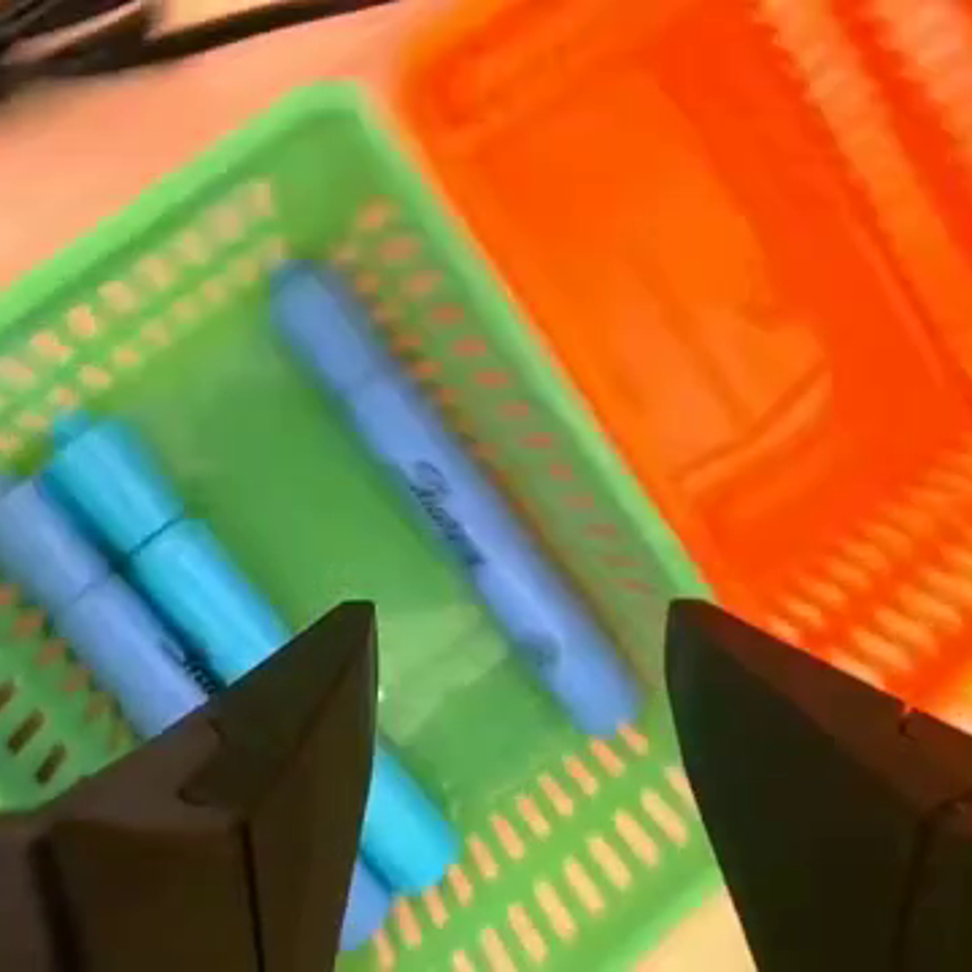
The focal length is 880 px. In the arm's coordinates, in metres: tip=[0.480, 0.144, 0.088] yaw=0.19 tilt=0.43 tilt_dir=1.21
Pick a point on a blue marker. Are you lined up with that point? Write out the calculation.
Blue marker: pixel (463, 511)
Going straight down, the gripper lands at: (405, 583)
Offset right in the picture ≈ 0.009 m
Offset up in the picture ≈ 0.016 m
Picture right, in the arm's axes = (cos(yaw), sin(yaw)) = (cos(0.19), sin(0.19)) = (0.982, 0.189)
Picture up, in the arm's axes = (-sin(yaw), cos(yaw)) = (-0.189, 0.982)
Move = offset right × picture right + offset up × picture up = 0.009 × (0.982, 0.189) + 0.016 × (-0.189, 0.982) = (0.006, 0.017) m
Target = tip + move = (0.480, 0.144) + (0.006, 0.017) = (0.486, 0.161) m
Distance to move = √(0.006² + 0.017²) = 0.018 m
Lined up (within 0.02 m)? 0.018 < 0.02, so yes
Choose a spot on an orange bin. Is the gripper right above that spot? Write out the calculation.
Orange bin: pixel (795, 193)
Going straight down, the gripper lands at: (405, 583)
Offset right in the picture ≈ 0.093 m
Offset up in the picture ≈ 0.092 m
Picture right, in the arm's axes = (cos(yaw), sin(yaw)) = (cos(0.19), sin(0.19)) = (0.982, 0.189)
Picture up, in the arm's axes = (-sin(yaw), cos(yaw)) = (-0.189, 0.982)
Move = offset right × picture right + offset up × picture up = 0.093 × (0.982, 0.189) + 0.092 × (-0.189, 0.982) = (0.074, 0.108) m
Target = tip + move = (0.480, 0.144) + (0.074, 0.108) = (0.554, 0.252) m
Distance to move = √(0.074² + 0.108²) = 0.131 m
Lined up (within 0.02 m)? 0.131 ≥ 0.02, so no
